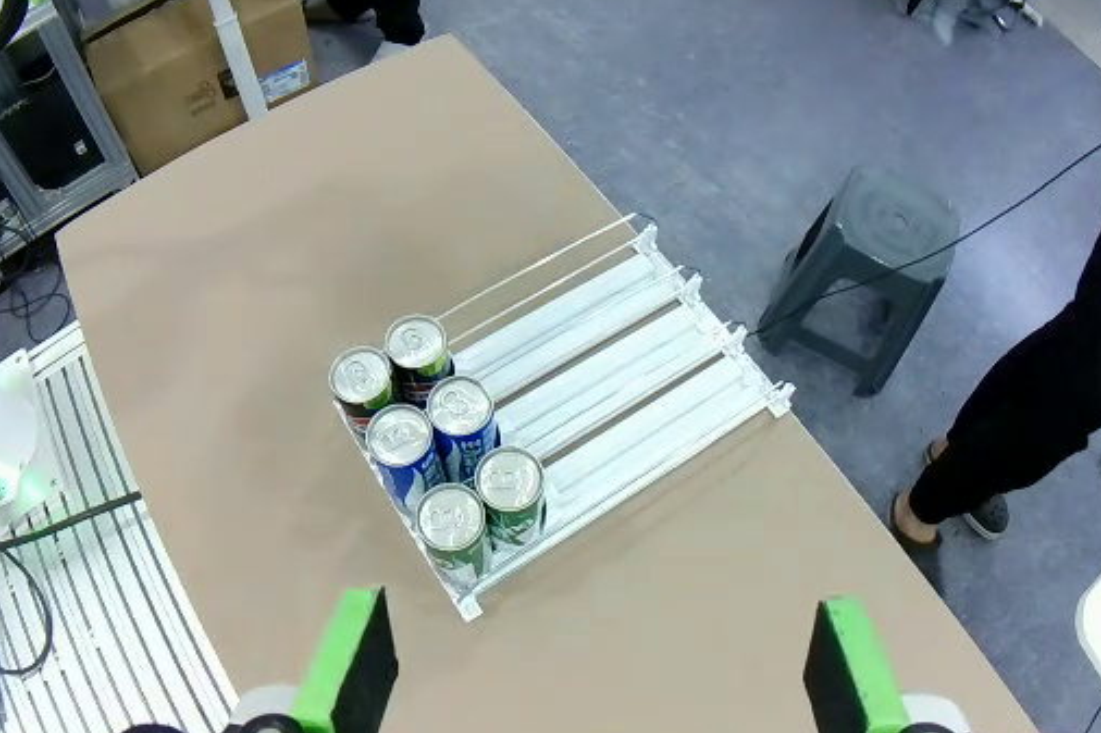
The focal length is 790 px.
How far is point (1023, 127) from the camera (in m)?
2.28
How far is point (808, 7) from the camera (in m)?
2.40
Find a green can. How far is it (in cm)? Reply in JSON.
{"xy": [510, 481], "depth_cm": 58.0}
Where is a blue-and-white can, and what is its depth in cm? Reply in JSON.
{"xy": [399, 433], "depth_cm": 58.7}
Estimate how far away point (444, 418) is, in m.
0.59
